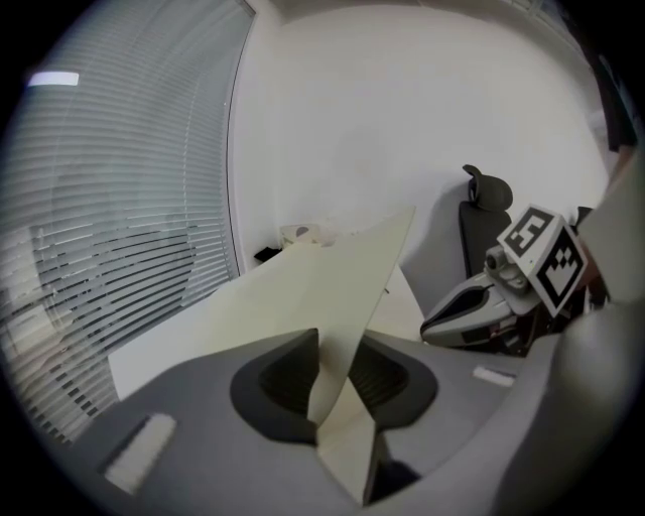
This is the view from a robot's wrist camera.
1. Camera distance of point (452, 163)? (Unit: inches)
Approximately 19.1 in.
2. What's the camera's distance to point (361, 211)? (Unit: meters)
Approximately 0.653 m.
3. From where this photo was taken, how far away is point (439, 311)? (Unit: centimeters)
Approximately 15.5 cm.
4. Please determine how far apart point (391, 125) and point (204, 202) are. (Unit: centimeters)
Approximately 81.2 cm.
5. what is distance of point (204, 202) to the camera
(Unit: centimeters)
Approximately 41.9 cm.
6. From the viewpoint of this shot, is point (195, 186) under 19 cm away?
No.
